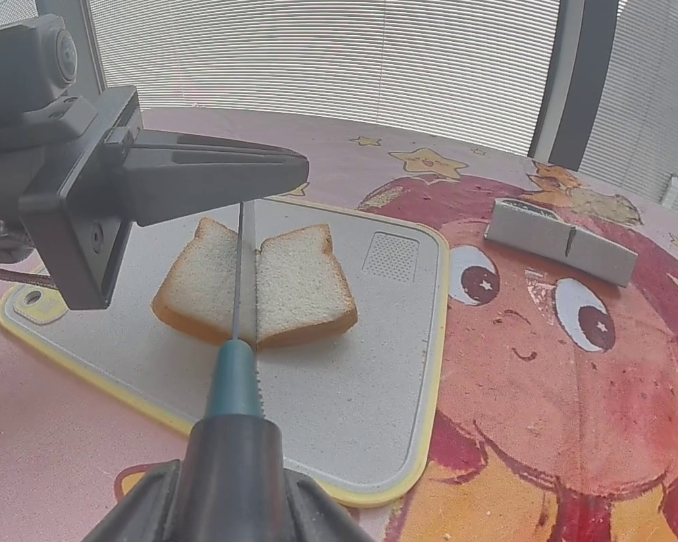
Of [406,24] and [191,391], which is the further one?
[406,24]

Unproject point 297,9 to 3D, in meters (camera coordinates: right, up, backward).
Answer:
(-0.062, 0.643, -0.755)

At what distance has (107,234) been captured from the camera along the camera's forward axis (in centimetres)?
10.7

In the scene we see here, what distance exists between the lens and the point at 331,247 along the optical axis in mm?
211

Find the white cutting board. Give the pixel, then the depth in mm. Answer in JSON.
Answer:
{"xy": [355, 407], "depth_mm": 144}

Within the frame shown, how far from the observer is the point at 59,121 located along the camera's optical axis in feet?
0.288

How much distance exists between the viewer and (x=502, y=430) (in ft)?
0.483

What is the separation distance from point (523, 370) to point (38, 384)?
244mm

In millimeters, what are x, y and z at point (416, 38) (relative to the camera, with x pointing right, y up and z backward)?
(203, 518, -736)

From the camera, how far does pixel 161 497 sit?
0.199 feet

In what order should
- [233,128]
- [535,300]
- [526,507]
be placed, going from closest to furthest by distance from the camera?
[526,507] < [535,300] < [233,128]

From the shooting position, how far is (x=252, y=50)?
2.783 feet

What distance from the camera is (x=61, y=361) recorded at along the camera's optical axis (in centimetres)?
13.5

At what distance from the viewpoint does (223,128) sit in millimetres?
434

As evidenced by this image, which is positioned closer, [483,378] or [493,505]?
[493,505]

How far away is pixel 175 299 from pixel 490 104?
85.5cm

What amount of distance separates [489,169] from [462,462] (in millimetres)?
334

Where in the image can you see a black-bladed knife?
[234, 386]

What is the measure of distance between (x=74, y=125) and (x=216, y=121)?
0.412m
